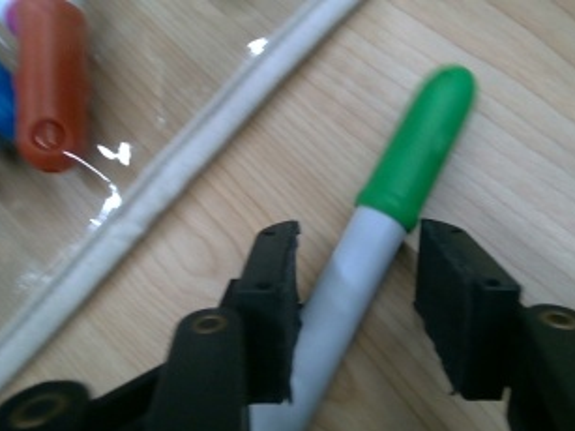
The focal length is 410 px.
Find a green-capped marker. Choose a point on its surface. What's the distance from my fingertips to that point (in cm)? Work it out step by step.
Where the fingertips would meet: pixel (355, 248), depth ≈ 11.2 cm
Green-capped marker: pixel (418, 148), depth ≈ 10.4 cm
Forward = object depth - fingertip depth = 10.4 - 11.2 = -0.8 cm
Right of the fingertips ≈ 1.6 cm
Down from the fingertips ≈ -2.6 cm
Straight-line distance = √(forward² + right² + down²) = √((-0.8)² + 1.6² + (-2.6)²) = 3.2 cm
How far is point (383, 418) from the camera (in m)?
0.105
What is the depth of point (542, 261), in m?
0.111
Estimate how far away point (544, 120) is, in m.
0.118
